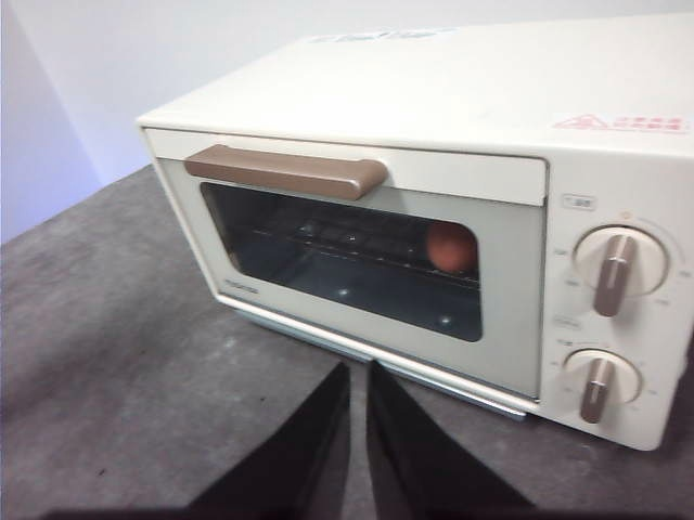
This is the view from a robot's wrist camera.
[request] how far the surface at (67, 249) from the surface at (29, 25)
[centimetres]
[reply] around 48.0 cm
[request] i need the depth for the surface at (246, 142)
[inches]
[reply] around 11.9 in
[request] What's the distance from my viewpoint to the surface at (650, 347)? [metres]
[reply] around 0.231 m
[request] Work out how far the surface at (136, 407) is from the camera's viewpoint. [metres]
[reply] around 0.404 m
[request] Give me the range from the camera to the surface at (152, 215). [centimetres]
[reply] around 70.5 cm
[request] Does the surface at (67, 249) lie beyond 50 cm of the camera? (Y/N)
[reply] Y
